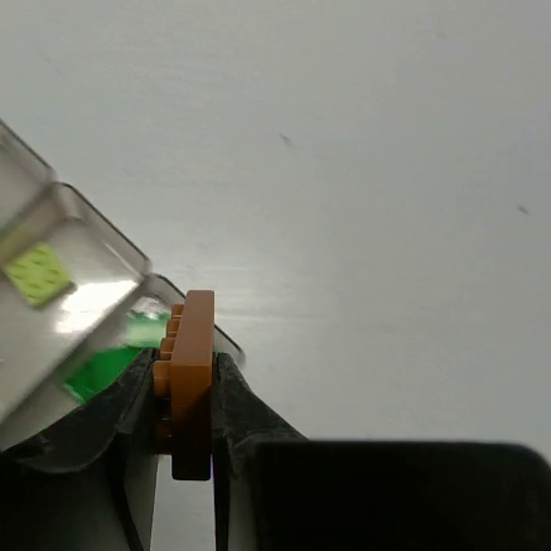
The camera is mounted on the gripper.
(1) Moving the square lime brick located at (39, 276) away from the photo's centre by pulling: which side is the puller on, right or left?
Solution: Left
(2) If you stood behind the camera looking the way it points, which hand would be on the side of the square lime brick located at (39, 276): right or left?
Solution: Left
